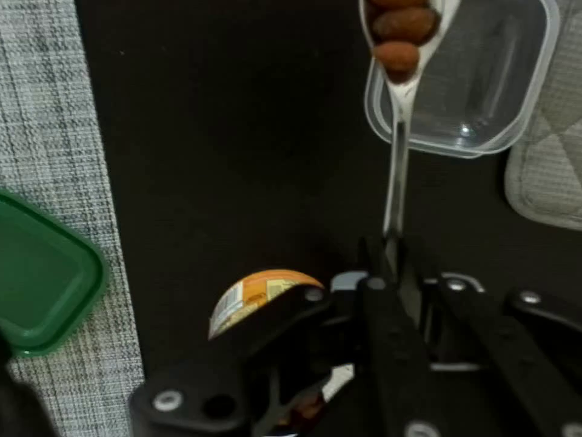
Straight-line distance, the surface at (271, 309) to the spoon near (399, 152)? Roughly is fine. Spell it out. eight centimetres
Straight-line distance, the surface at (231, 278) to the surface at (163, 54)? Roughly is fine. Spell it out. thirteen centimetres
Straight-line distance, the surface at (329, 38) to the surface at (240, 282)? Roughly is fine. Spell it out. fifteen centimetres
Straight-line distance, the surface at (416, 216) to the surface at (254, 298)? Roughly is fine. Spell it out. eleven centimetres
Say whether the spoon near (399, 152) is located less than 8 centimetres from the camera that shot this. no
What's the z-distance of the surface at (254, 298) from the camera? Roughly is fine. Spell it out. twenty-five centimetres
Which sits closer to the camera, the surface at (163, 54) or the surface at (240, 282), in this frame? the surface at (163, 54)
